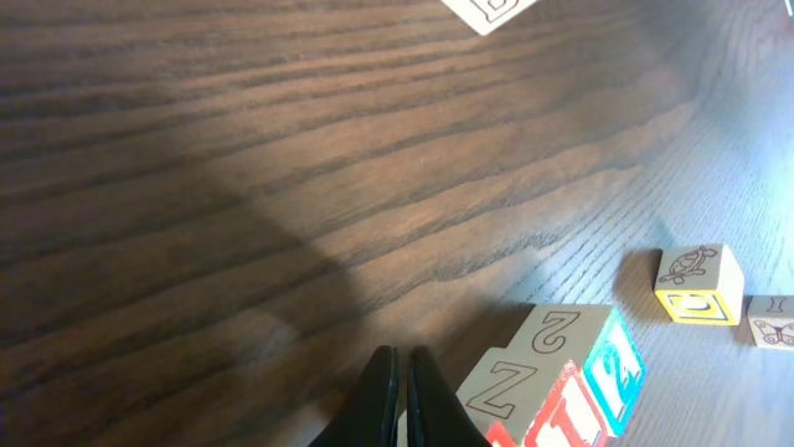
Splitting the picture with one vertical line so the block at 699,287 and the cube at 566,333 land on different sides, which side gets the cube at 566,333: right or left? Answer: left
Suppose the block at 699,287 leans over sideways onto the cube at 566,333. Which side of the block at 699,287 should be propped, left or right, camera's view? Answer: left
If the block at 699,287 were moved to exactly where the cube at 566,333 is, would it look smaller in the photo? Answer: no
If someone denied that the cube at 566,333 is farther from the camera than the block at 699,287, would they be right or wrong? Answer: right
